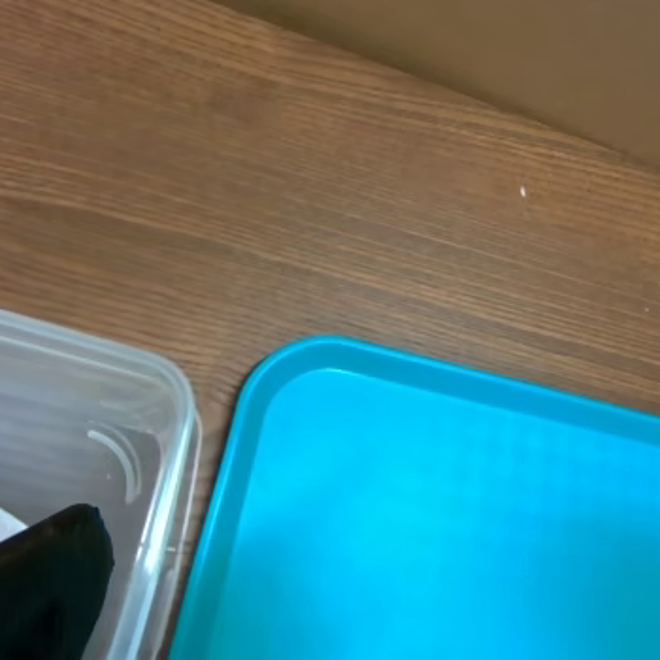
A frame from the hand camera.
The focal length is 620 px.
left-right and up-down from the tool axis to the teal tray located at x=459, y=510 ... 1.2 inches to the right, then 6.5 inches down
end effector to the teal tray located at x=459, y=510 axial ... 7.2 inches
